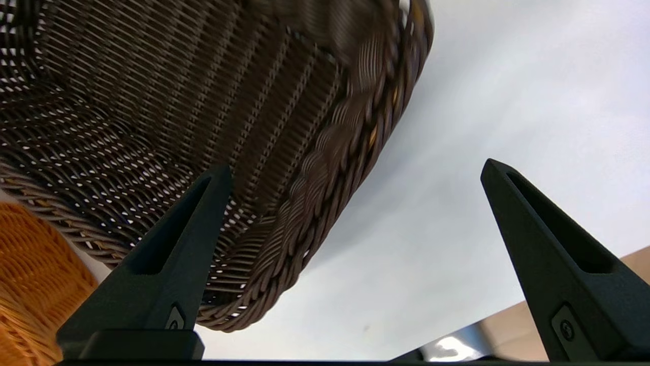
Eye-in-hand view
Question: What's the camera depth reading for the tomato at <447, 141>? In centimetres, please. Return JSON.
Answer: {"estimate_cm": null}

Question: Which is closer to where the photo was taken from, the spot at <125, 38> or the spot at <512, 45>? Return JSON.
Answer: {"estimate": "spot at <512, 45>"}

